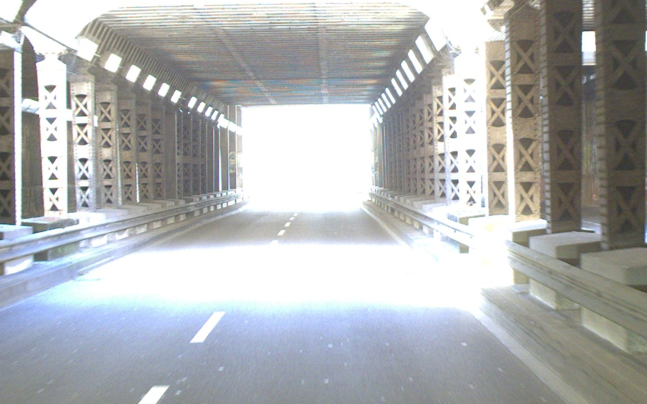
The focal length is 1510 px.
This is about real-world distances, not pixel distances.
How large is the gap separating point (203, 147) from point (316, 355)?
137ft

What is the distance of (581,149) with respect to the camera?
55.4 feet

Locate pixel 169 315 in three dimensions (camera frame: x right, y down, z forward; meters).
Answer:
(-1.76, 1.29, 17.24)

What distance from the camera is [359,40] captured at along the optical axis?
36449 mm

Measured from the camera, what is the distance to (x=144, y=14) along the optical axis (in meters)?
29.7

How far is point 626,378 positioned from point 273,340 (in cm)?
484

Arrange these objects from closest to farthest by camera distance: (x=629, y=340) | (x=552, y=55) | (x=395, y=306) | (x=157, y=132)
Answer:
(x=629, y=340) → (x=395, y=306) → (x=552, y=55) → (x=157, y=132)

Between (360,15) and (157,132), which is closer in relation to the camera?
(360,15)

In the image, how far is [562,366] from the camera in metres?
12.0

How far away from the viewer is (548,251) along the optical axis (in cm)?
1603

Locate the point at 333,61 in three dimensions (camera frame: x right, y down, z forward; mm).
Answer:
(279, -3985, 43114)

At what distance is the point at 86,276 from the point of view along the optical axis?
24.4 metres

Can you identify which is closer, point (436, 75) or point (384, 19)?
point (384, 19)

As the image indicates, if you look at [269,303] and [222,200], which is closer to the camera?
[269,303]

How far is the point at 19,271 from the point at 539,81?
7.76 metres

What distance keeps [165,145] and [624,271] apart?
31401 mm

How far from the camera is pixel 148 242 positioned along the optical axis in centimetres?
3245

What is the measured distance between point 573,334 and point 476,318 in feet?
11.8

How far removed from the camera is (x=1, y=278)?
2092 cm

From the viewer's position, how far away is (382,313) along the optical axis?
55.5 ft

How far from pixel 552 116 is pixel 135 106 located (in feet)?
65.2

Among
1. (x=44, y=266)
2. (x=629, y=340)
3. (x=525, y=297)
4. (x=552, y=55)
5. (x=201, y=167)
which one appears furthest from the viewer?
(x=201, y=167)

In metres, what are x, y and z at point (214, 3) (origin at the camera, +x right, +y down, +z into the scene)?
(-2.04, -3.69, 28.20)
